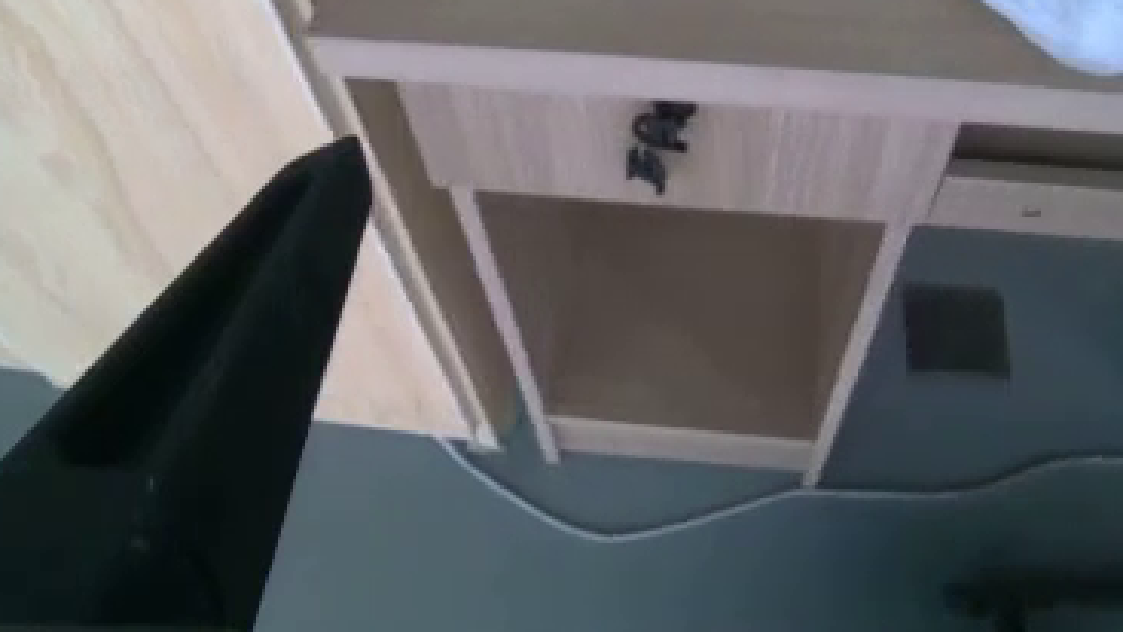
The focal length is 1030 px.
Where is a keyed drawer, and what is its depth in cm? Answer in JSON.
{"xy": [672, 151], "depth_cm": 52.7}
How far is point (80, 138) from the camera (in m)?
0.619
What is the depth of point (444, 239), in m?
0.761
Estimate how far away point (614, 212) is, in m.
1.085
